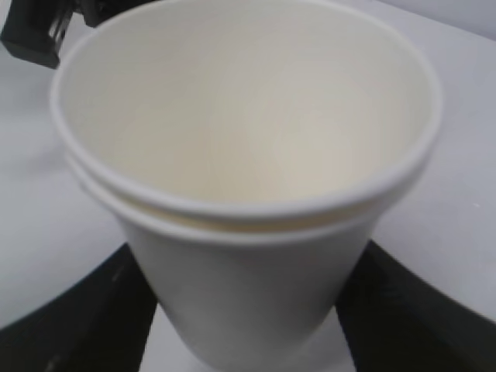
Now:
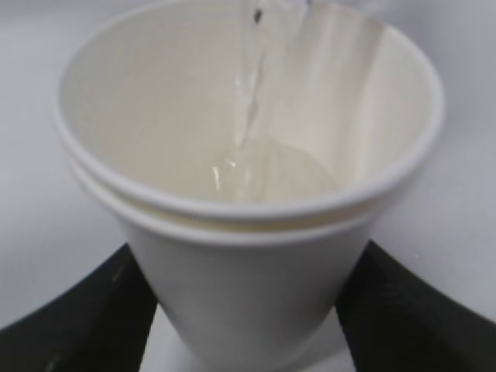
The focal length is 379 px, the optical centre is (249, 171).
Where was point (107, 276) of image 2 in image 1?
on the gripper
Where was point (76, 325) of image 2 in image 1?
on the gripper
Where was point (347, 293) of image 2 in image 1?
on the gripper
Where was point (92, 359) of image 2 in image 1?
on the gripper
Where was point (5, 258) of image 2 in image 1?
out of view
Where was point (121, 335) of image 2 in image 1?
on the gripper
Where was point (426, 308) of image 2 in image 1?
on the gripper
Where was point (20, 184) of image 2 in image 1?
out of view
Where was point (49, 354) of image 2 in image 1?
on the gripper
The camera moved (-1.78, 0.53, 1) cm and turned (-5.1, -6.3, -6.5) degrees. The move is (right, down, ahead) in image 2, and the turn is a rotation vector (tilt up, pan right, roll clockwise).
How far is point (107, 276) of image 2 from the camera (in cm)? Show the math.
Match in image 1: it moves with the camera, so can't triangulate
Depth: about 8.7 cm
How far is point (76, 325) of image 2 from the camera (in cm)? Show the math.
Match in image 1: it moves with the camera, so can't triangulate
Depth: about 6.9 cm
